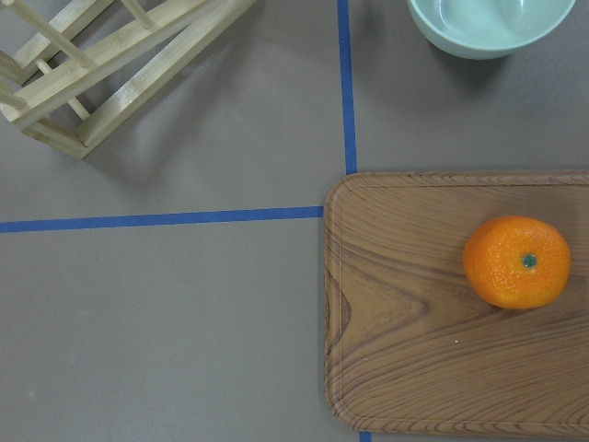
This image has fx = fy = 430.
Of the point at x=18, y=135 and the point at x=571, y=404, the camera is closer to the point at x=571, y=404.
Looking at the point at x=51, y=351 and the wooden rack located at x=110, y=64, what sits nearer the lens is the wooden rack located at x=110, y=64.
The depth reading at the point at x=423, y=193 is 363 millimeters.
